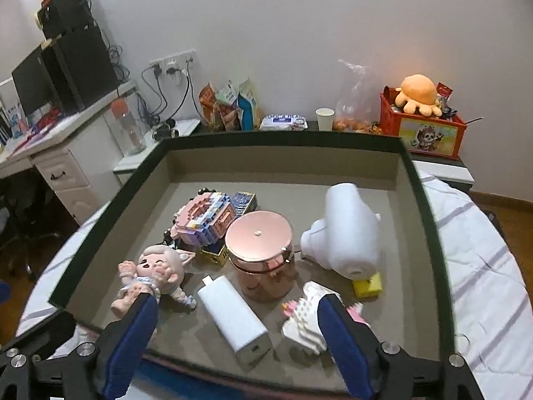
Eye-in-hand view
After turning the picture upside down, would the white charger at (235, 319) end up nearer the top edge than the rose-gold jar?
Yes.
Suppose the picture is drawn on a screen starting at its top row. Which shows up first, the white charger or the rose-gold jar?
The rose-gold jar.
